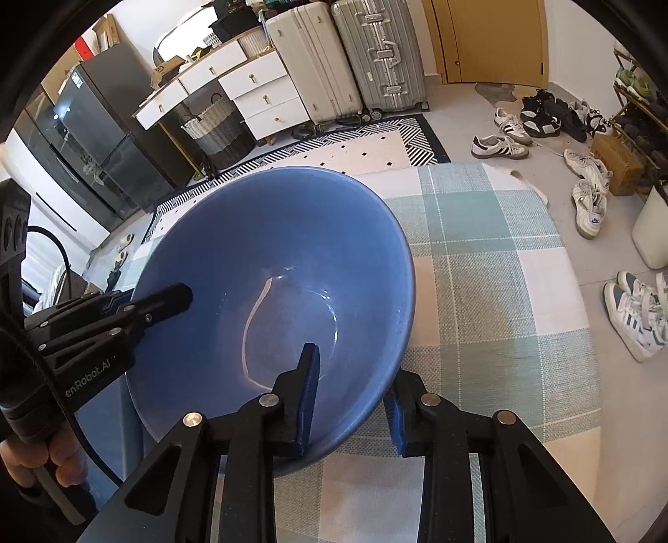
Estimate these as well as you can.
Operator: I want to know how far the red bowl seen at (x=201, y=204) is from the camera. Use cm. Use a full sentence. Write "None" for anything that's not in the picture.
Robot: None
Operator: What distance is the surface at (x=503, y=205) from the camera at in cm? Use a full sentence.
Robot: The camera's distance to the surface at (x=503, y=205) comes out to 18.5 cm.
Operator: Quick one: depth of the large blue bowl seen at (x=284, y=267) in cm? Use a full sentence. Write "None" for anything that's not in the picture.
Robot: The estimated depth of the large blue bowl seen at (x=284, y=267) from the camera is 18.5 cm.
